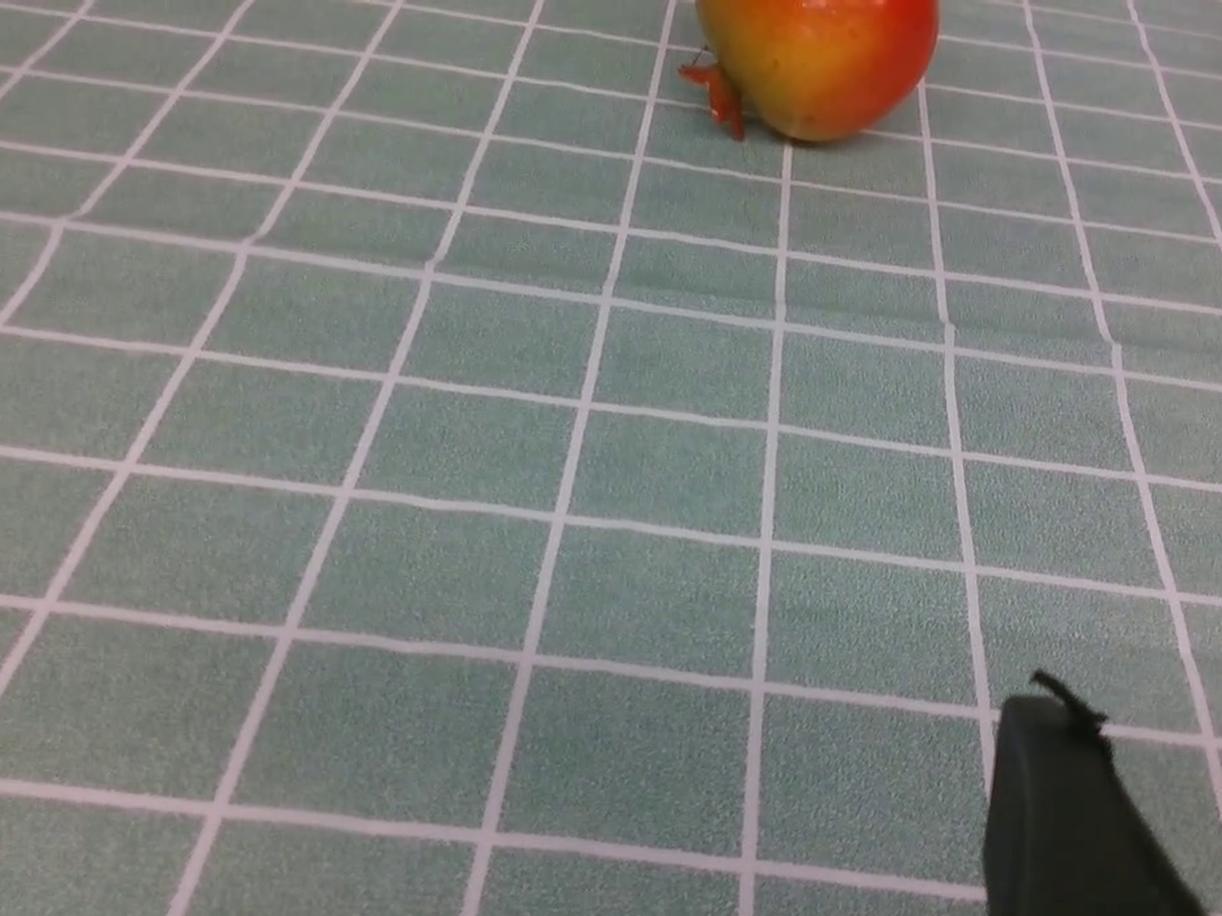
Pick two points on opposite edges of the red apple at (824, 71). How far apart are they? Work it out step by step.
Actual span ≈ 8.4 cm
Opposite edges: (680, 71), (926, 71)
Span in the image = 926 - 680 = 246 px
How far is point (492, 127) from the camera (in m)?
0.39
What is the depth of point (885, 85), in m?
0.37
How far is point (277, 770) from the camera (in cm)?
22.3
